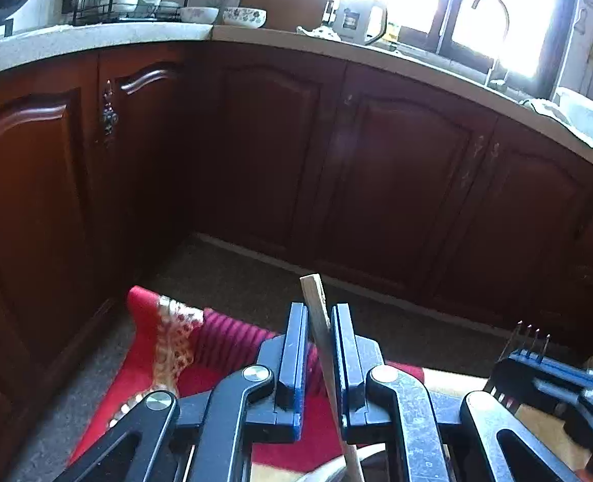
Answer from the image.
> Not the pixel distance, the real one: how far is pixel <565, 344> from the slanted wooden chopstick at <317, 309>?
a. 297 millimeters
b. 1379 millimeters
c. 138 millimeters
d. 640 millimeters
b
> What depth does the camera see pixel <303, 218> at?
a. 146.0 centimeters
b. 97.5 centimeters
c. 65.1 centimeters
b
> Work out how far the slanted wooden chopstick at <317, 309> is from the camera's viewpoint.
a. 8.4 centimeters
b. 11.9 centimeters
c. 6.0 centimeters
b
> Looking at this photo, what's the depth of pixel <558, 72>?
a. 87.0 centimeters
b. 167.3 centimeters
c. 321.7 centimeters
a
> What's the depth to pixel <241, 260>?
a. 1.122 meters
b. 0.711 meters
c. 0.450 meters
a
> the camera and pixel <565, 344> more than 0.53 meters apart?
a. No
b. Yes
b
